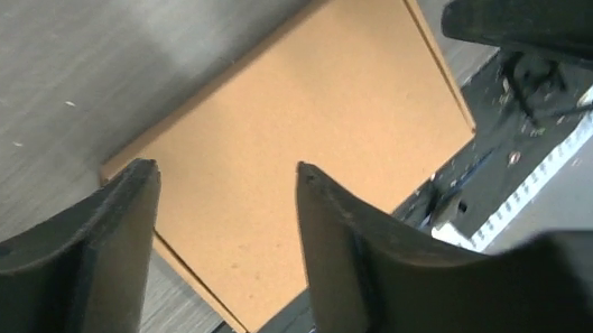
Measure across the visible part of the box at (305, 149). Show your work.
Physical span ≈ 20.2 cm
Edge pixels: (166, 258), (438, 47)
Span in pixels = sqrt((438 - 166)^2 + (258 - 47)^2) = 344 px
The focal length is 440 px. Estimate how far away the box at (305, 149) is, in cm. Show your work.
Distance from the camera = focal length * physical span / span in pixels = 440 * 20.2 / 344 = 25.8 cm
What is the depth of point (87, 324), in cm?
7.9
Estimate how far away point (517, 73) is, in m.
0.325
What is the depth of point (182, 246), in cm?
23.8
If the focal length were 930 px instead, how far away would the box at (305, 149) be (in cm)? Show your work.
Distance from the camera = focal length * physical span / span in pixels = 930 * 20.2 / 344 = 54.6 cm
